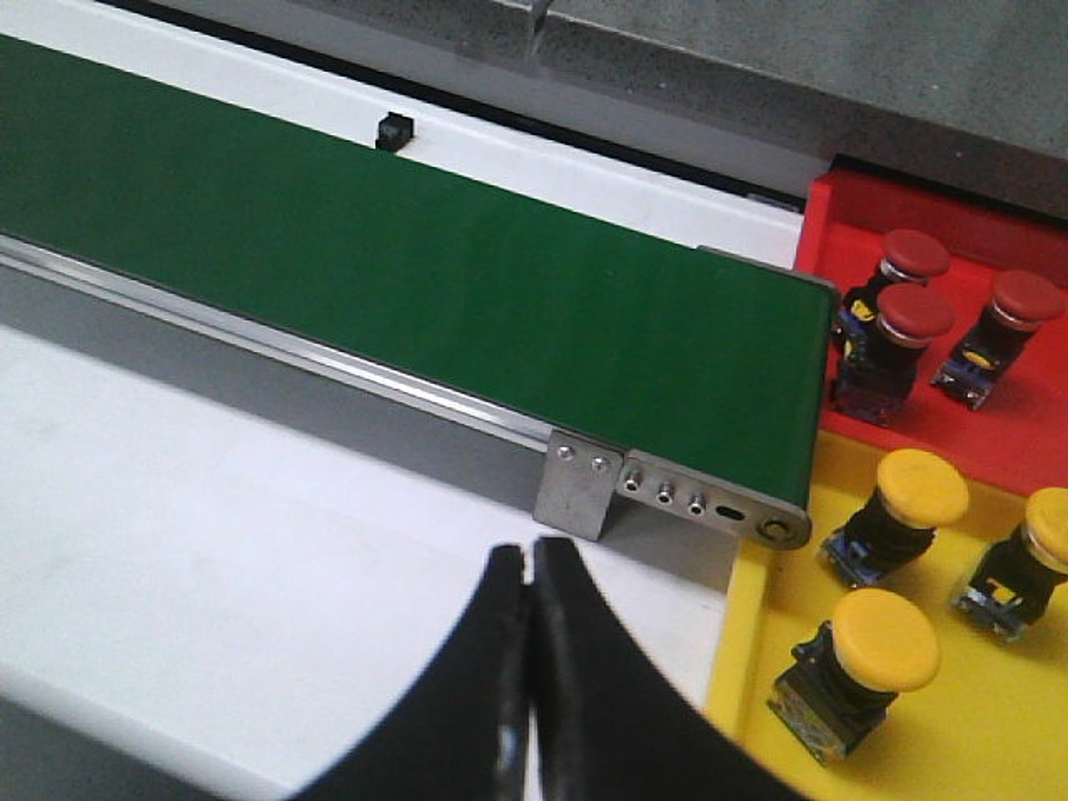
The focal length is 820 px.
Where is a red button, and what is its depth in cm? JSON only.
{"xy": [918, 254], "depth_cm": 44.6}
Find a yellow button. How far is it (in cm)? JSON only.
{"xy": [888, 651], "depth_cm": 28.8}
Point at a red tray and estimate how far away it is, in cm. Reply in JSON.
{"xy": [1010, 446], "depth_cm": 46.3}
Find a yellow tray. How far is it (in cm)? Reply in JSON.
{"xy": [985, 733], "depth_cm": 34.9}
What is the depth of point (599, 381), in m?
0.37
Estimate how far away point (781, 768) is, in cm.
33.2
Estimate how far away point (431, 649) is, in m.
0.35
